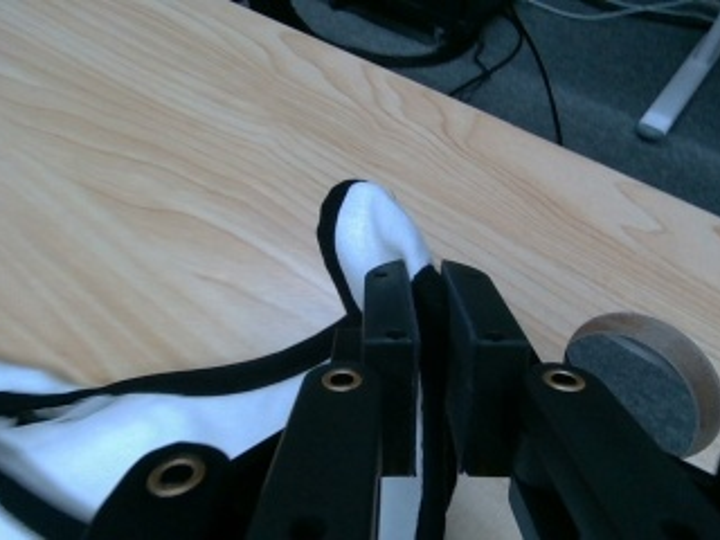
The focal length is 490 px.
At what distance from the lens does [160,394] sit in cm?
16.0

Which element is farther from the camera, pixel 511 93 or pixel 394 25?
pixel 394 25

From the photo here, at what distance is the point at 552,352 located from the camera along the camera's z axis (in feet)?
0.534

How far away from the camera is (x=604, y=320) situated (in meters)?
0.168

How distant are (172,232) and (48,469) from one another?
9.2cm

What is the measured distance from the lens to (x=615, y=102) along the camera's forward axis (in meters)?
1.298

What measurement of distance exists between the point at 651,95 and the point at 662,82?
0.248 feet

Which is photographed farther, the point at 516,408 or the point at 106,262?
the point at 106,262

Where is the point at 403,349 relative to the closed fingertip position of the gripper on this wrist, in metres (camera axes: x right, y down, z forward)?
(-0.006, 0.006, -0.039)

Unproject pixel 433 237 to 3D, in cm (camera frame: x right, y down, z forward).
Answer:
(2.9, -1.3, 19.2)

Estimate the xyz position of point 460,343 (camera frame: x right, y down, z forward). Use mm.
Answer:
(17, 12, 80)

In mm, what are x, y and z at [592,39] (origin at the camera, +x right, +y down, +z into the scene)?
(712, -705, 1459)

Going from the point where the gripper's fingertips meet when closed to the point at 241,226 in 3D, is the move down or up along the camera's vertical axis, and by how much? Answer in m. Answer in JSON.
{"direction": "up", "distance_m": 0.024}

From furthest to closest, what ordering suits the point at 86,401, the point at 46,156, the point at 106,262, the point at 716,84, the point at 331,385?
1. the point at 716,84
2. the point at 46,156
3. the point at 106,262
4. the point at 86,401
5. the point at 331,385

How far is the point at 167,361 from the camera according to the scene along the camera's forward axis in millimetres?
168

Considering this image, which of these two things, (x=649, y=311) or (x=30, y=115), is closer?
(x=649, y=311)

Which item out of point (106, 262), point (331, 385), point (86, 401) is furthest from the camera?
point (106, 262)

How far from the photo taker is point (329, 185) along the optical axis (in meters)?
0.209

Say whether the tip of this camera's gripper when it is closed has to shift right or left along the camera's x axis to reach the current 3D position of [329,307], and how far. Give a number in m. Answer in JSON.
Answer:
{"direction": "left", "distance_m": 0.024}

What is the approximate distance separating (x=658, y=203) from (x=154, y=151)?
0.220 m

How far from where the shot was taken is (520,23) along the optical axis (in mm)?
1518

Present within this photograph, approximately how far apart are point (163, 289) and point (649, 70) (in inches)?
62.57

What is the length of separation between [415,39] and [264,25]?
1.357 meters

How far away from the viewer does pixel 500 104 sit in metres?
1.315

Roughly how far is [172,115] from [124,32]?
0.087 meters

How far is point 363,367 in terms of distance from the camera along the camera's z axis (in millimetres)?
71

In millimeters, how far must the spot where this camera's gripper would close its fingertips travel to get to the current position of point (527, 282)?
82
